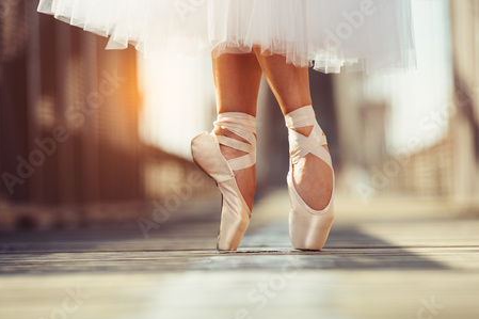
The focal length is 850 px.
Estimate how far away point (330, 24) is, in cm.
163.7
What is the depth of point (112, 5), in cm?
175.0
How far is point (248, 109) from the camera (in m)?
1.716
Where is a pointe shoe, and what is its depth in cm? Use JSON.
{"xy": [300, 210], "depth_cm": 165.8}
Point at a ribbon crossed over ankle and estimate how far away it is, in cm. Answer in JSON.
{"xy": [304, 141], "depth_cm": 166.8}
